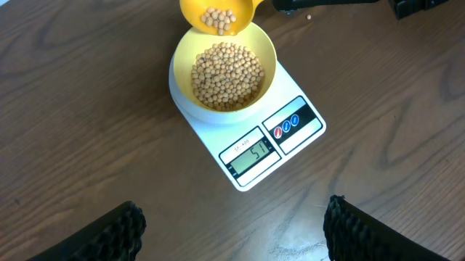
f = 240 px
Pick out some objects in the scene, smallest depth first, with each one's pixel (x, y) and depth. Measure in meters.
yellow bowl: [195, 41], 0.291 m
white digital kitchen scale: [248, 150], 0.317 m

